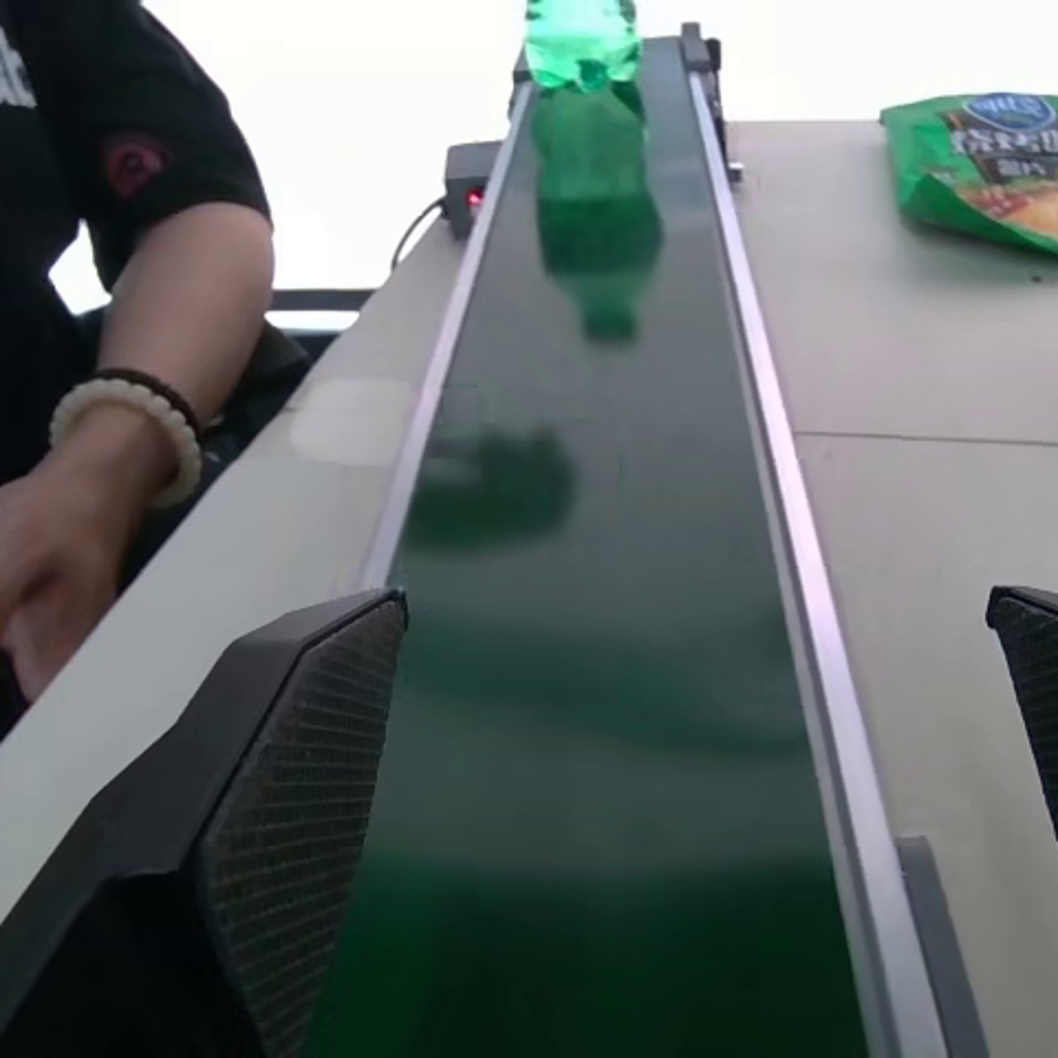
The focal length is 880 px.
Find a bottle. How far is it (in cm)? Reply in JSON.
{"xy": [583, 42], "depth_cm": 48.4}
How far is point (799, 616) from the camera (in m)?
0.169
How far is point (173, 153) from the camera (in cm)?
52.4
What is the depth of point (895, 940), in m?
0.121
